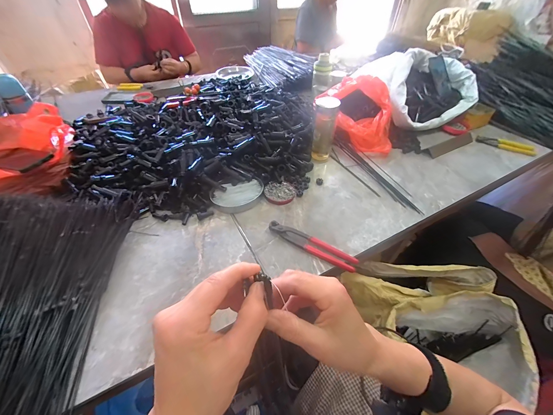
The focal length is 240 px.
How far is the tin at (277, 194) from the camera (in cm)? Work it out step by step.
Edge pixels: (263, 193), (296, 193)
True size ≈ 8.6 cm
Size in pixels = 296 - 263 = 33 px
Distance = focal length × true size / size in pixels = 240 × 8.6 / 33 = 62.5 cm
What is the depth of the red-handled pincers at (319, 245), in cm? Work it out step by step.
Edge pixels: (269, 224), (355, 267)
True size ≈ 20.9 cm
Size in pixels = √((355 - 269)² + (267 - 224)²) = 96 px
Distance = focal length × true size / size in pixels = 240 × 20.9 / 96 = 52.2 cm
